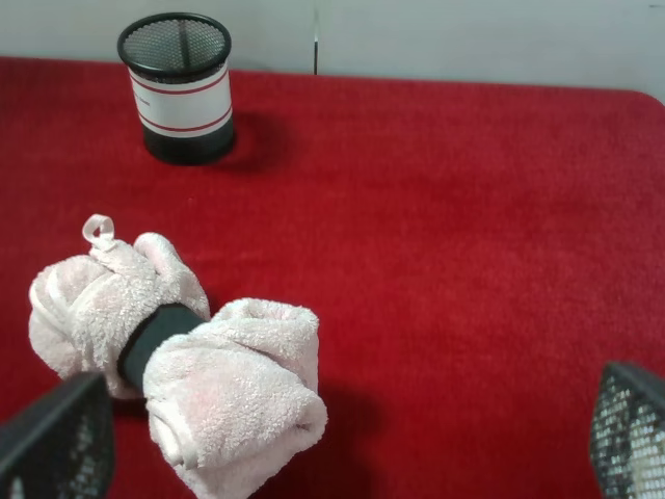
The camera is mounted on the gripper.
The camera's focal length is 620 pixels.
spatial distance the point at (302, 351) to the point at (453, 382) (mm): 127
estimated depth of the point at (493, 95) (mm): 646
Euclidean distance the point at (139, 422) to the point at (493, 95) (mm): 466
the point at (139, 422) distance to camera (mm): 394
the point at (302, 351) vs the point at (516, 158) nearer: point at (302, 351)
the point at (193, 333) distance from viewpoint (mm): 345
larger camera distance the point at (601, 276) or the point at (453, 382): point at (601, 276)
